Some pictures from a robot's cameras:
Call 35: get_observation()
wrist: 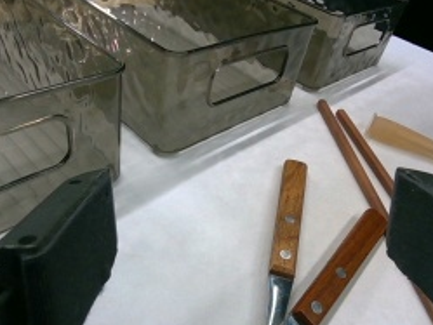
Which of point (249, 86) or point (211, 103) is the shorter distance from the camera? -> Point (211, 103).
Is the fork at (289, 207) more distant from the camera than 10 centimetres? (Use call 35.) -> Yes.
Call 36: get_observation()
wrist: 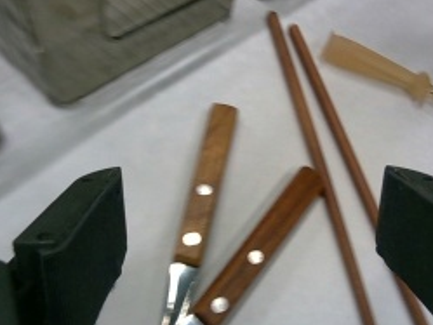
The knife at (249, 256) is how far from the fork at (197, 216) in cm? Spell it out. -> Three centimetres.
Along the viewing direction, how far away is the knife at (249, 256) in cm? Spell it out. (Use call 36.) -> Seventeen centimetres.
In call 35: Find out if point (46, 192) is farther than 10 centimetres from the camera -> Yes.
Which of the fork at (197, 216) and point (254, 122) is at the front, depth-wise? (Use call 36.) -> The fork at (197, 216).
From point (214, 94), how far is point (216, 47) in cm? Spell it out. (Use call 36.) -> Four centimetres.
